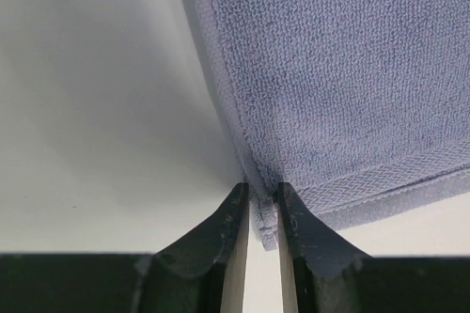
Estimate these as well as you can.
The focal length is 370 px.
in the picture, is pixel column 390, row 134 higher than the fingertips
yes

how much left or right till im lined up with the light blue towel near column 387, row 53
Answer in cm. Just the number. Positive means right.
4.6

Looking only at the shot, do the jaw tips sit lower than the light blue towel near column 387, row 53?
yes

